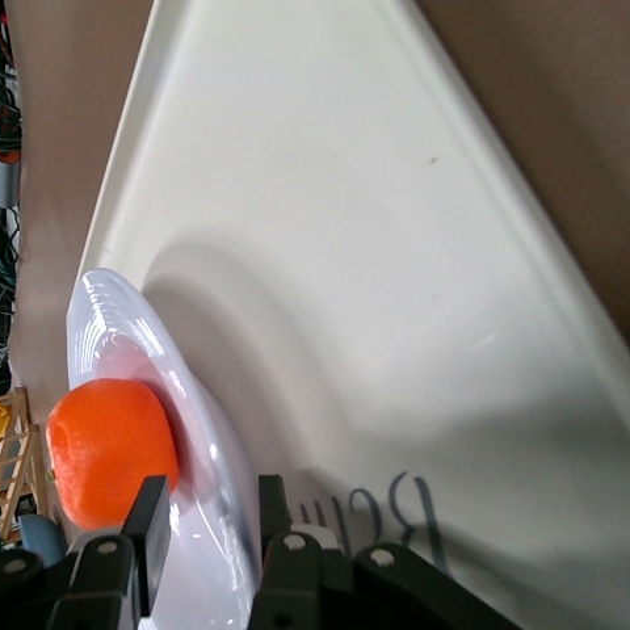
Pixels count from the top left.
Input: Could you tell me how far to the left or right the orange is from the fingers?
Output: 4.4 cm to the left, approximately.
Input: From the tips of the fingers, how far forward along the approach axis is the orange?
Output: Around 4.4 cm forward.
